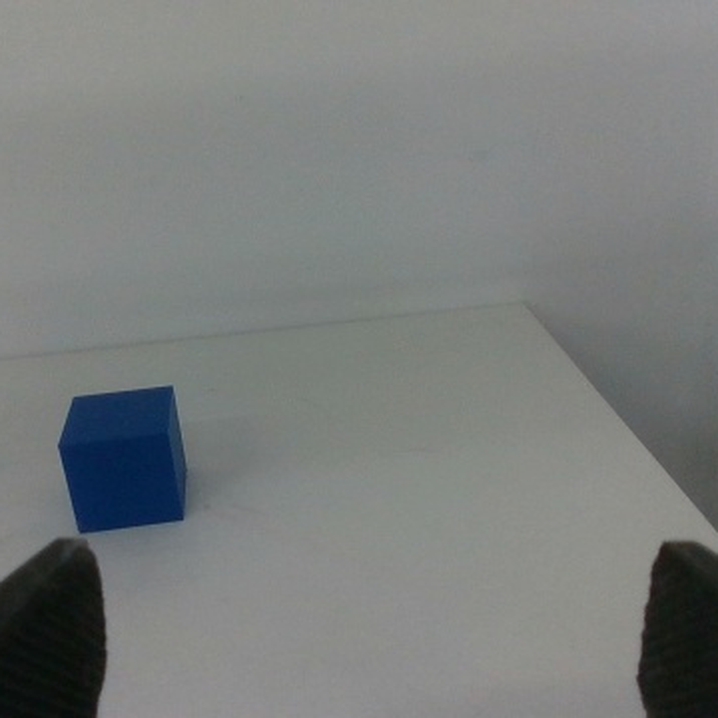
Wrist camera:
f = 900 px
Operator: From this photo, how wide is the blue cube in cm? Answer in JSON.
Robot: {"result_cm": 5.5}
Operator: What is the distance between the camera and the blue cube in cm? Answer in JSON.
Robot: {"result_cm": 43.4}
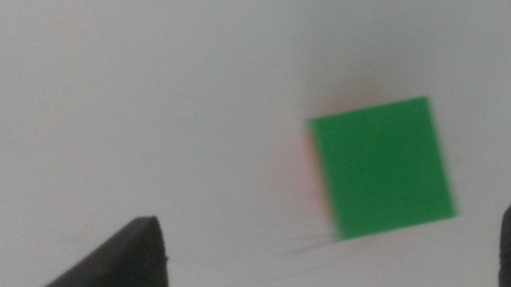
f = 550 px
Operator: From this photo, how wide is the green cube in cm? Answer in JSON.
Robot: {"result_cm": 4.6}
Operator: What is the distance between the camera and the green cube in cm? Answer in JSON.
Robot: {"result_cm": 20.0}
